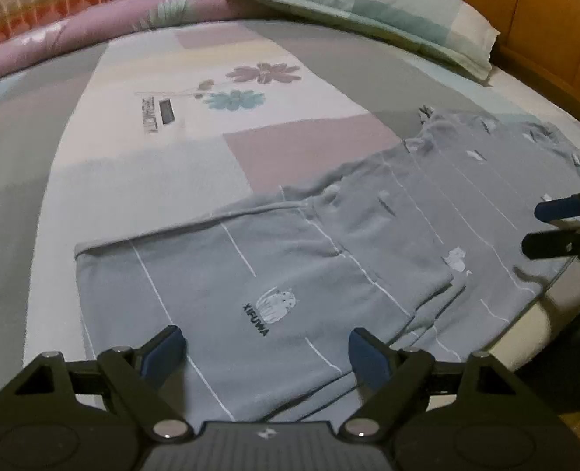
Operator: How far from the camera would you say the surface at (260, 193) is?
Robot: 22 cm
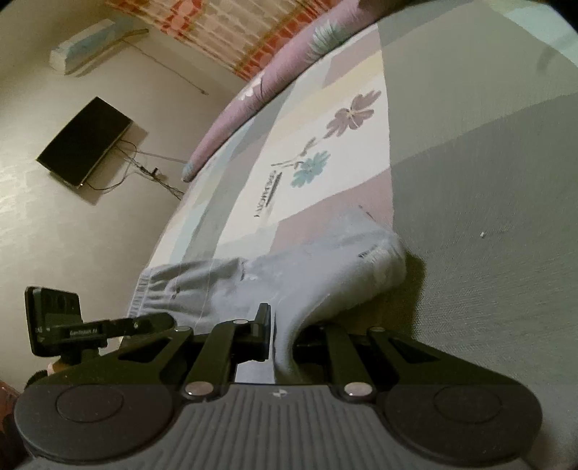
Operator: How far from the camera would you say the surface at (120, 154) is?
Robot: 171 cm
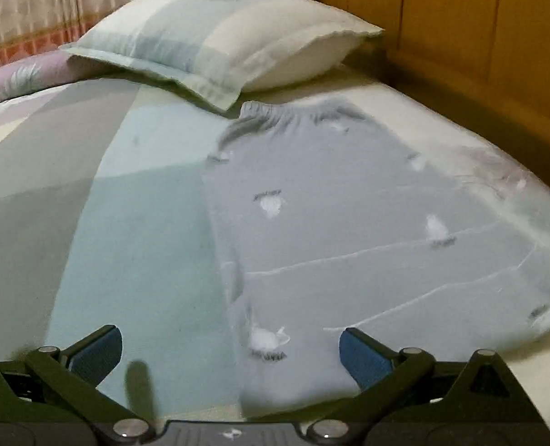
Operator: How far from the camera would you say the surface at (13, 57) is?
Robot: 174 cm
